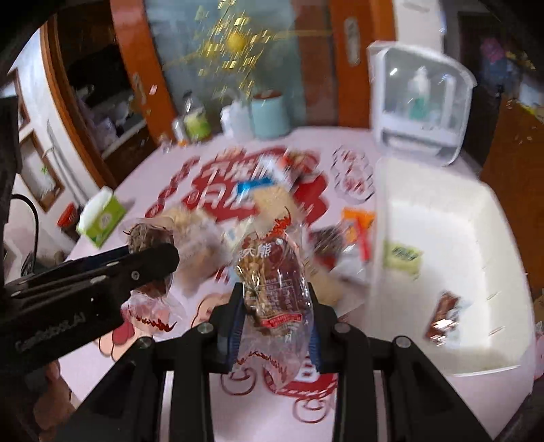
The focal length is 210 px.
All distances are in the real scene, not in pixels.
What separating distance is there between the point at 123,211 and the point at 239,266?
51.5cm

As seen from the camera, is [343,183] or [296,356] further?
[343,183]

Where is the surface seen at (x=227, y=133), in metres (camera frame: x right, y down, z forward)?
(-0.152, -0.338, 0.630)

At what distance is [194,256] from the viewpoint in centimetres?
27.6

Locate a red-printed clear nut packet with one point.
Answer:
(272, 282)

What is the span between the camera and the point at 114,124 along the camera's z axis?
3.601ft

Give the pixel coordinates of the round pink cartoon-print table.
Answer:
(103, 365)

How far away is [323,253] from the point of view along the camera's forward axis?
28.0cm

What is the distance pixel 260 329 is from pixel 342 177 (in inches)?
14.96

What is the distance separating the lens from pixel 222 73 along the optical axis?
53.0 cm

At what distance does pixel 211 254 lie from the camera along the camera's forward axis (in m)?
0.28

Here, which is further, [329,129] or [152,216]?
[329,129]

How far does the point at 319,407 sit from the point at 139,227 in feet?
0.81

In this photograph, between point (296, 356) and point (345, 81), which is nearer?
point (296, 356)

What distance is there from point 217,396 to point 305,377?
10.9 centimetres

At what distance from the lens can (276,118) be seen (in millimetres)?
527

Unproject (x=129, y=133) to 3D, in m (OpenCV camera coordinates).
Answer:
(-1.120, -0.792, 1.204)

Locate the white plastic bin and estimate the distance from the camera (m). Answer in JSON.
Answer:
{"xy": [439, 190], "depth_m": 0.279}

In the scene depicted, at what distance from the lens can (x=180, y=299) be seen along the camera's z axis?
28.3 centimetres

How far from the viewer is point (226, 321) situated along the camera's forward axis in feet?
0.27
